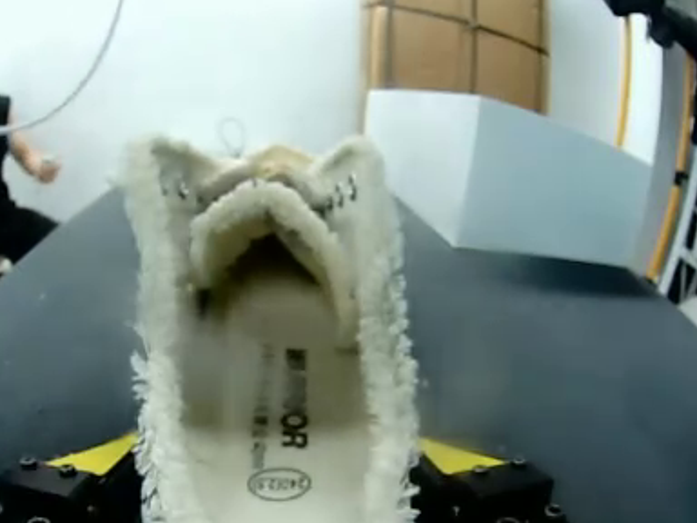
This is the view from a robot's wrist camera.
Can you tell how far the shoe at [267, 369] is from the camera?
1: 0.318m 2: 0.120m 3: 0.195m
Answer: 2
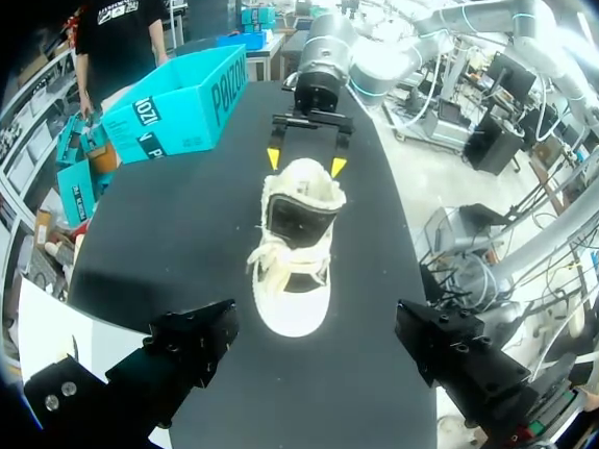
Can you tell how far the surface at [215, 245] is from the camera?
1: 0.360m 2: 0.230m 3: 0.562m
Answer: 1
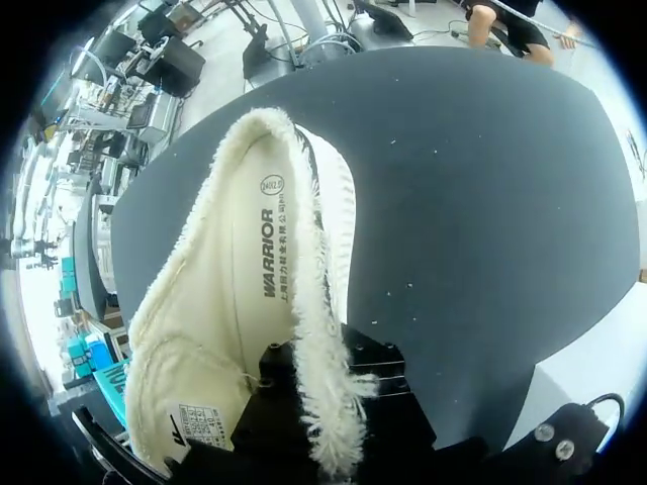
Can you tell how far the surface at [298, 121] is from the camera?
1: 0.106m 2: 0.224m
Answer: 2
